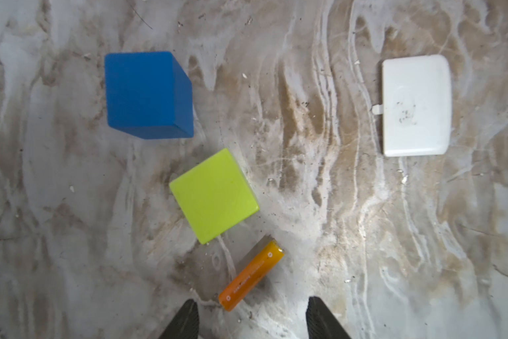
If the white battery cover located at <416, 106> were picked up and set down at the green cube located at <213, 195>, it would have traveled across the image to the left.
In order to be centred horizontally, the blue cube located at <148, 94> would have to be shifted to the right.
Considering only the image's vertical axis, the way the green cube located at <213, 195> lies from the blue cube located at <148, 94> is down.
